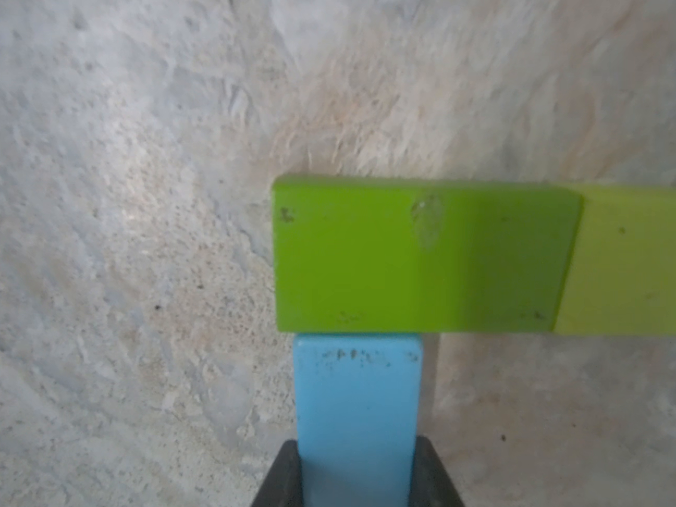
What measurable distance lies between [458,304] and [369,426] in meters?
0.034

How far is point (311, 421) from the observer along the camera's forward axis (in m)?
0.081

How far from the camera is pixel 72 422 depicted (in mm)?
102

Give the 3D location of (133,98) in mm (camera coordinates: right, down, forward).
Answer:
(-43, -31, 76)

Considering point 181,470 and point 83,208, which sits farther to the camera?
point 181,470

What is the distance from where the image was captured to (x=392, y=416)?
0.264 feet

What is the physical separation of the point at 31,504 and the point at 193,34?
0.443ft

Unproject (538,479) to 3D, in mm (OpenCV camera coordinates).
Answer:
(69, 72, 116)

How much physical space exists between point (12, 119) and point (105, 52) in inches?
0.96

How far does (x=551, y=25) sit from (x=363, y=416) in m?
0.090

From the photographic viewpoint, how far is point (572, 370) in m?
0.103

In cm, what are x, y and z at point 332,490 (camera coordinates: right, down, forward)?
(-0.1, 5.4, 8.6)

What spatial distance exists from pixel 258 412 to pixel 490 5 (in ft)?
0.367

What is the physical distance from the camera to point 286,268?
0.235 feet

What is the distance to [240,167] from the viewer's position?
0.267ft

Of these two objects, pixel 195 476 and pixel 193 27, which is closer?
pixel 193 27

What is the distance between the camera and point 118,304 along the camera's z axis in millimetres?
91

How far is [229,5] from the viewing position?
2.81 inches

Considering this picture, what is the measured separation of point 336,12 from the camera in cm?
7.2

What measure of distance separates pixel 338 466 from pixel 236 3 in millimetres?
98

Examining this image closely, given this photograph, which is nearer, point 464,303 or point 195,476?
point 464,303
